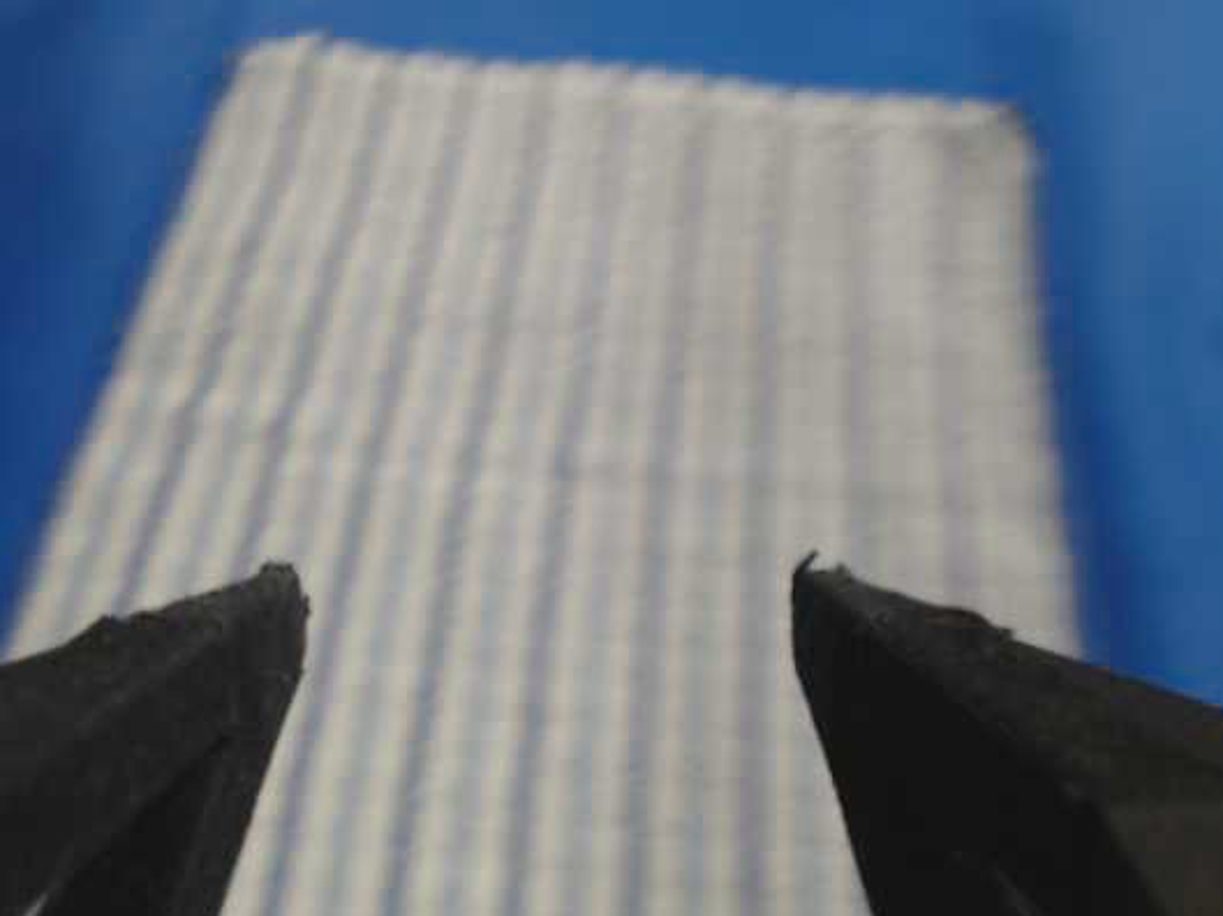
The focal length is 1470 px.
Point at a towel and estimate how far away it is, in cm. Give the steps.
Location: (579, 463)
Endpoints: (45, 540), (1062, 540)
Size in the image = 1062 − 45 = 1017 px
Real size ≈ 25.8 cm
Depth = focal length × real size / size in the image = 1470 × 25.8 / 1017 = 37.3 cm
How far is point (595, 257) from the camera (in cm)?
44.2
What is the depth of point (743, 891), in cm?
31.9
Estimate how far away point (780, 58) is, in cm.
50.4
